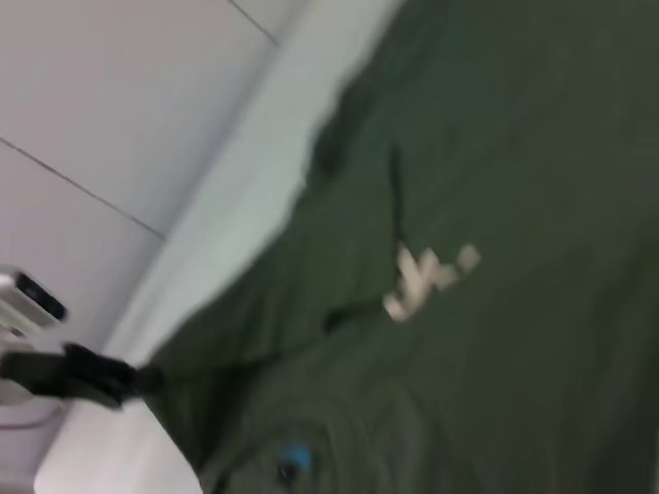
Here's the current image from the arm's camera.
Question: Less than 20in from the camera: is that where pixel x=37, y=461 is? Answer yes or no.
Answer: no

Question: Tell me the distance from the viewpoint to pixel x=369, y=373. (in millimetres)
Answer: 409mm

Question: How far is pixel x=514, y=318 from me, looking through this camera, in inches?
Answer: 13.3in

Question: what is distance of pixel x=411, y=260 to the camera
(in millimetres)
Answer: 445mm

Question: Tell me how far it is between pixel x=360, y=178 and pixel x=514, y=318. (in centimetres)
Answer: 25.9cm

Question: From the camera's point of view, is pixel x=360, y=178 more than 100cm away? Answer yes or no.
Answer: no

